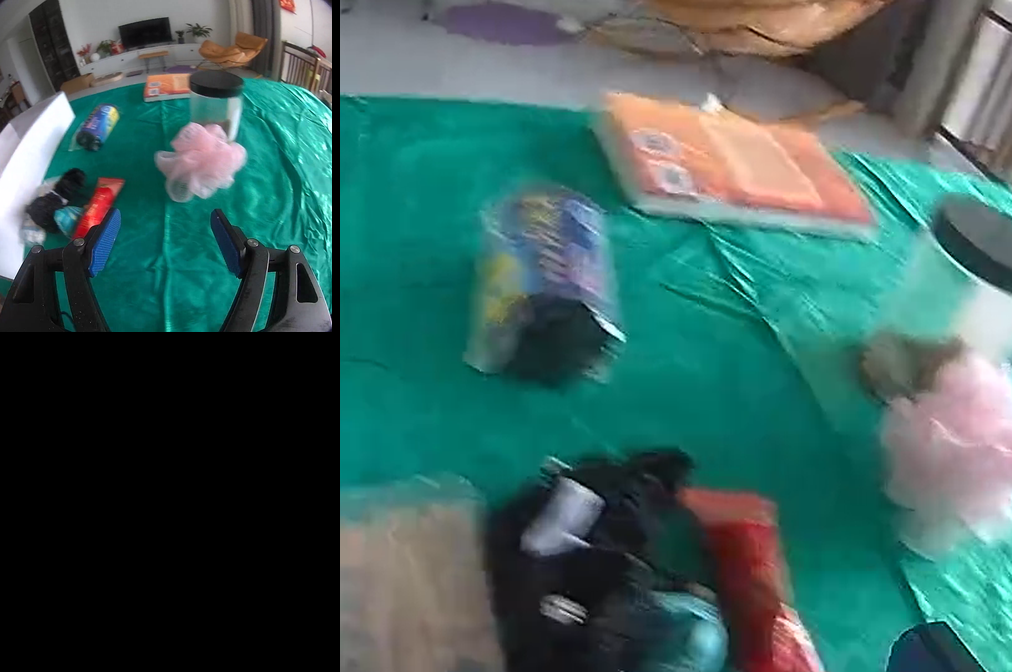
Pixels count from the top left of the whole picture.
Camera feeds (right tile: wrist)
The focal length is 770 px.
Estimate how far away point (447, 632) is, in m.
0.247
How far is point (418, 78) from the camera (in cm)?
194.5
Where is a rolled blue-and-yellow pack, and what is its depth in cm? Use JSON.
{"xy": [542, 291], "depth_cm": 34.4}
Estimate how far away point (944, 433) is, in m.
0.316
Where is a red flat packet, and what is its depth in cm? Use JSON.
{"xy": [777, 646], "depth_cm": 26.3}
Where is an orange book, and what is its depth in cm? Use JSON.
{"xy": [734, 166], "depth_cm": 56.0}
